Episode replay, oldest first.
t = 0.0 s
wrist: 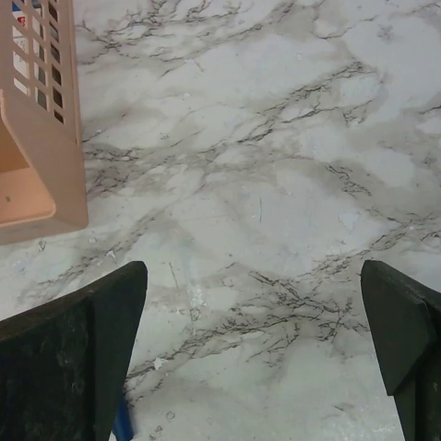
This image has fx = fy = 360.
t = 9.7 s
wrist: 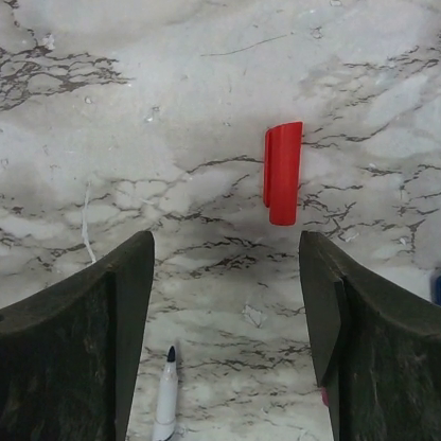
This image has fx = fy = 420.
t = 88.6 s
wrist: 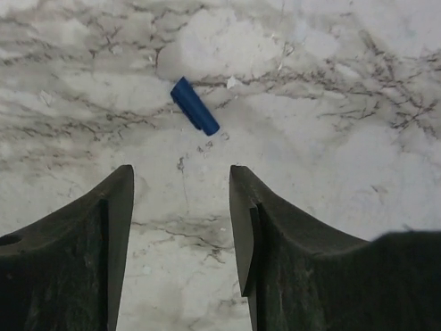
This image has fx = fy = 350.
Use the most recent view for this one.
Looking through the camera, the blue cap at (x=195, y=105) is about 9 inches away.
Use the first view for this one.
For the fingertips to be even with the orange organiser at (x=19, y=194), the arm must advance 5 inches.
